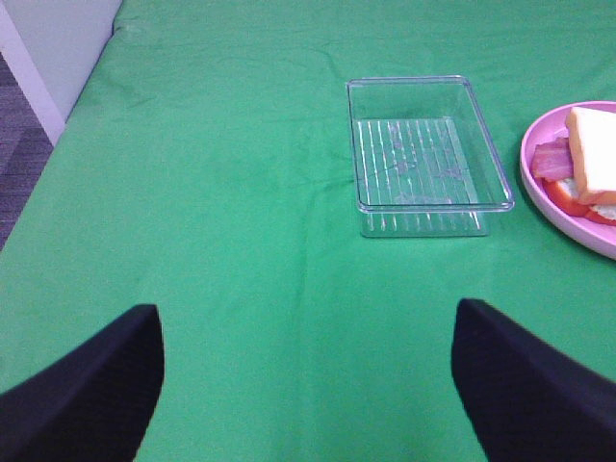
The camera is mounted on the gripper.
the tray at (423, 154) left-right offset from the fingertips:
right: 13.3 centimeters
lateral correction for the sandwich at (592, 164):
right
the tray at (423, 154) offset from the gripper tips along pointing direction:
39.9 centimeters
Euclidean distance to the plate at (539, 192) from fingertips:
38.4 centimeters
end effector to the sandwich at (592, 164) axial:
30.8 centimeters
